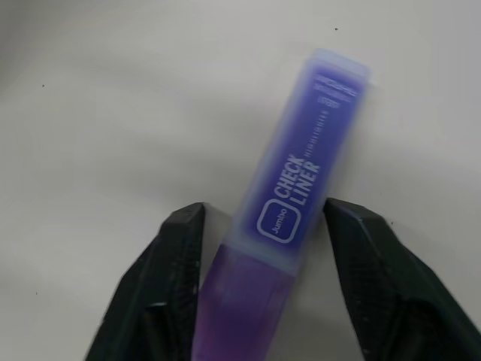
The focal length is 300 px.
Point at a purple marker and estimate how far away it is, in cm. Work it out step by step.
Position in the image: (244, 292)
Opposite edges: (245, 200), (312, 225)
Apparent size = √((312 - 245)² + (225 - 200)²) = 72 px
True size ≈ 2.2 cm
Distance = focal length · true size / apparent size = 300 · 2.2 / 72 = 9.2 cm
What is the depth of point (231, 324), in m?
0.084
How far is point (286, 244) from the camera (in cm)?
8.7
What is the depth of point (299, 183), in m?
0.093
